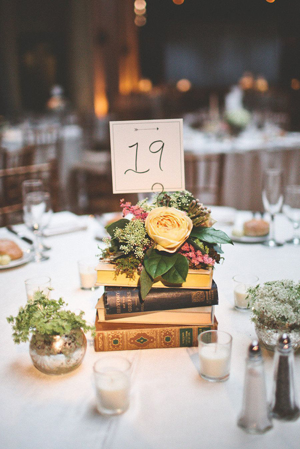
**Question:** Is the breadth of the floral arrangement at pixel (163, 239) smaller than 0.09 metres?
**Answer:** Nope.

**Question:** Measure the salt shaker at pixel (254, 394) to the baby's breath arrangement at pixel (45, 319), straight line.
**Answer:** The distance is about 0.367 metres.

**Question:** I'd like to know the width of the drinking glass at pixel (272, 199).
**Answer:** 0.051 metres, roughly.

**Question:** Let me know the depth of the salt shaker at pixel (254, 394).
**Answer:** That's 1.001 metres.

**Question:** Give me the range from the camera to the tan hardcover book at pixel (146, 335).
**Answer:** Looks like 1.213 metres.

**Question:** gripper aperture needed for the wine glass at pixel (36, 212)?
**Answer:** 0.071 metres, roughly.

**Question:** The length of the tan hardcover book at pixel (146, 335) is what?
**Answer:** Roughly 0.216 metres at its longest.

**Question:** The length of the salt shaker at pixel (254, 394) is what?
**Answer:** Somewhere around 0.136 metres.

